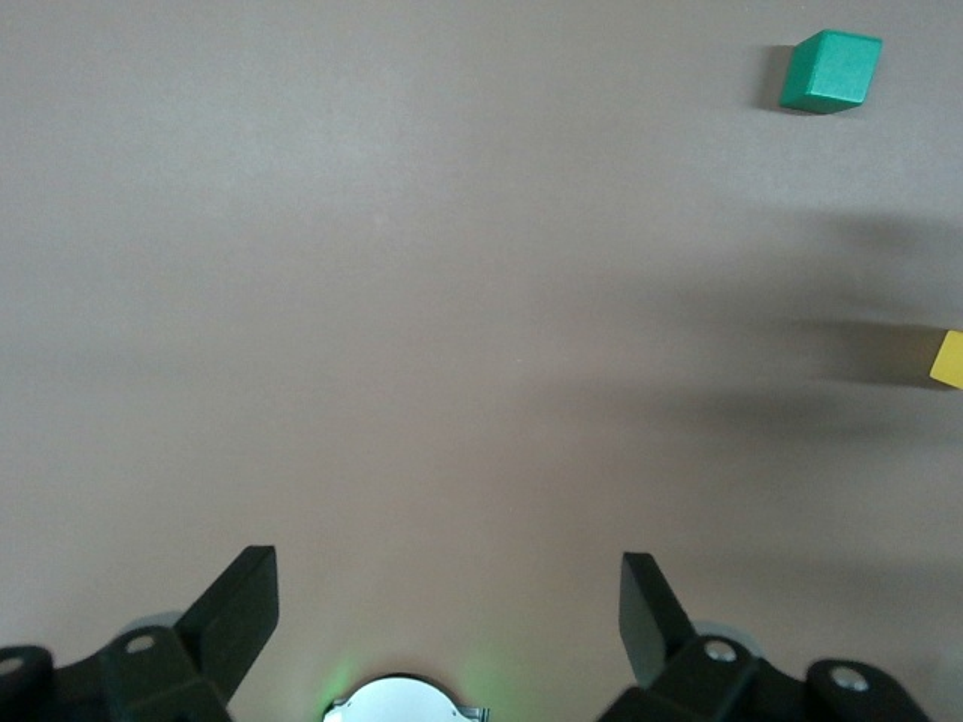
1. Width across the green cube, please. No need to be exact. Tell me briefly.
Best guess: 6cm.
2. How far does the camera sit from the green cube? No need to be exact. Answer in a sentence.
It's 46cm away.
